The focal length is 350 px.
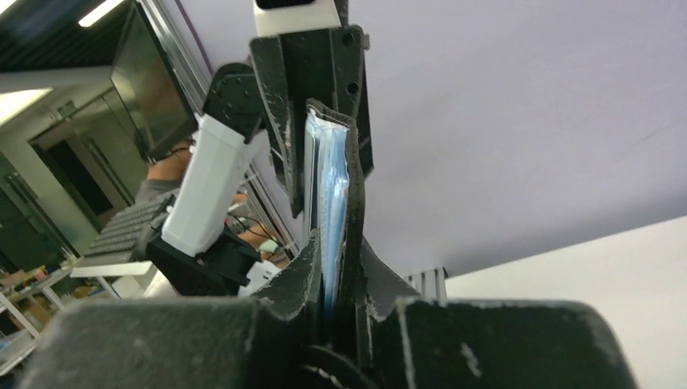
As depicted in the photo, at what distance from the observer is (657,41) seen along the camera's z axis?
528 mm

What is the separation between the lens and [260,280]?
0.45 m

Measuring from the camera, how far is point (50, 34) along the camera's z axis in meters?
3.19

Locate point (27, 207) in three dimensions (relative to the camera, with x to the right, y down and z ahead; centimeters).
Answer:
(-376.2, 13.6, 416.1)

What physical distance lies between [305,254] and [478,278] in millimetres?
644

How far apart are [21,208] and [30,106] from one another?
1.27 m

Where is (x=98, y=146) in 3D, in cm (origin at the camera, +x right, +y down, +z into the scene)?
(-316.5, -64.3, 451.7)

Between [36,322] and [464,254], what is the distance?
14.007 ft

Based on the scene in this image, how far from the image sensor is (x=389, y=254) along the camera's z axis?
0.77m

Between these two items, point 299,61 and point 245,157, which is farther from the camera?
point 245,157

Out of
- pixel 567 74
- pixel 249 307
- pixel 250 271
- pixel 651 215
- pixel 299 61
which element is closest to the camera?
pixel 249 307

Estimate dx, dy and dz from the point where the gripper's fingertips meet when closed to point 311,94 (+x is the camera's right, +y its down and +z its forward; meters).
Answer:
(-0.019, -0.087, 0.092)

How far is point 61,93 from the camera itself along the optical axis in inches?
170.22

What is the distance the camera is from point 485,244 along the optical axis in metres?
0.72

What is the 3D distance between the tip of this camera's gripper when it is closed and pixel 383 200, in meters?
0.58

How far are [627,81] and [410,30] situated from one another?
356mm

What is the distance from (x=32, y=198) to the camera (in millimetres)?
4227

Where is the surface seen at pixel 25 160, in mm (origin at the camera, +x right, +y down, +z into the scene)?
(-3894, -439, 4275)

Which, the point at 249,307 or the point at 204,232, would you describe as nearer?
the point at 249,307

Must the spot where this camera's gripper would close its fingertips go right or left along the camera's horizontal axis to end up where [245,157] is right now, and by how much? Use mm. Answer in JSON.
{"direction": "left", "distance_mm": 103}

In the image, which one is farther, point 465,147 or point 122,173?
point 122,173

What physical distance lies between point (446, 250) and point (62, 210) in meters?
5.26

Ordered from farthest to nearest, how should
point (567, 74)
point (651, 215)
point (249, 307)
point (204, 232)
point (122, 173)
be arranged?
point (122, 173), point (651, 215), point (567, 74), point (204, 232), point (249, 307)

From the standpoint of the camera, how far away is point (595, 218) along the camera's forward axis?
65.0 cm

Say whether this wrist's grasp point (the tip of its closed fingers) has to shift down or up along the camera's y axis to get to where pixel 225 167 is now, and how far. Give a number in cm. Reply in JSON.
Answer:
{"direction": "up", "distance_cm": 4.7}

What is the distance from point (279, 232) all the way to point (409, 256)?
29.2cm

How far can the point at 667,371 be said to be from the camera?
395 mm
